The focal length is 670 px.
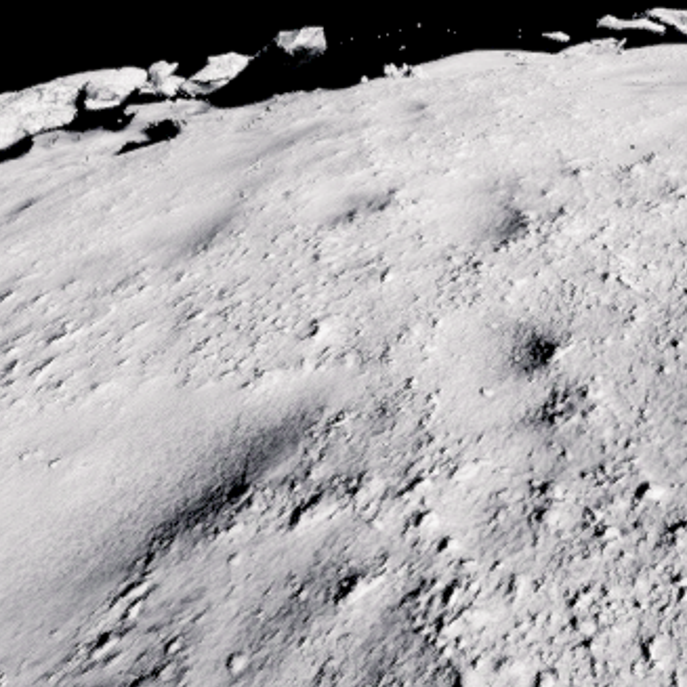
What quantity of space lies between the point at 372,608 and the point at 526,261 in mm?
2174

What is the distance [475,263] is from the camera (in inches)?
147

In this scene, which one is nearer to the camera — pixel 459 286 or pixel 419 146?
pixel 459 286

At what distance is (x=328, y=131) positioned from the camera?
625 cm

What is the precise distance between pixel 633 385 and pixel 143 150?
6626mm

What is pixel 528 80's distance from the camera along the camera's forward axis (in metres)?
6.63

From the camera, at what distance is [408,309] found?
347cm

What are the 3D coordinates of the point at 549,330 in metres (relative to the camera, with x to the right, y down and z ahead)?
(0.95, -0.07, 3.00)

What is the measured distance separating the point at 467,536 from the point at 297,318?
174 centimetres

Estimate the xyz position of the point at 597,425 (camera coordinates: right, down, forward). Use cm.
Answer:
(93, 29, 243)

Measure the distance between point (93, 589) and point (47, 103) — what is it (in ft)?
33.9

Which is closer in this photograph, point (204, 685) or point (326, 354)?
point (204, 685)

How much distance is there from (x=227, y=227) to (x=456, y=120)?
7.95ft

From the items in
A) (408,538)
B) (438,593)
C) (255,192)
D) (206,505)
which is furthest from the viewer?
(255,192)

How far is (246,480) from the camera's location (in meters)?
2.76

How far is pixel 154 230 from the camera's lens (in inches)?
210

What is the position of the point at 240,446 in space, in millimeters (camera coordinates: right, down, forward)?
(-407, 401, 2930)

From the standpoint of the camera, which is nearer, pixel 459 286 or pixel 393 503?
pixel 393 503

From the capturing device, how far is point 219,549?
2.52 m

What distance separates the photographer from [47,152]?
10167 mm

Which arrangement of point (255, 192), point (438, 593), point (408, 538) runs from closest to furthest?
point (438, 593) < point (408, 538) < point (255, 192)

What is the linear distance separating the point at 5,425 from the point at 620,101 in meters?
5.26

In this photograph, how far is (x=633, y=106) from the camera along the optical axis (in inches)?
213
